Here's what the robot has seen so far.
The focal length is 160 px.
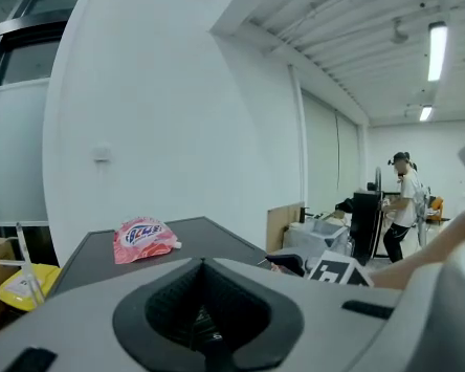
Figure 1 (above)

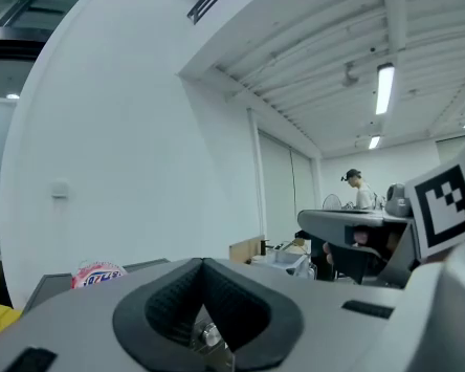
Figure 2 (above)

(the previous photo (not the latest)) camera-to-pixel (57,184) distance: 570 mm
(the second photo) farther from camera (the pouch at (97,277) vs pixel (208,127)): pixel (208,127)
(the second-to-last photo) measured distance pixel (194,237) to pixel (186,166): 593 mm
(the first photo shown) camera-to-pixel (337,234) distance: 1278 mm
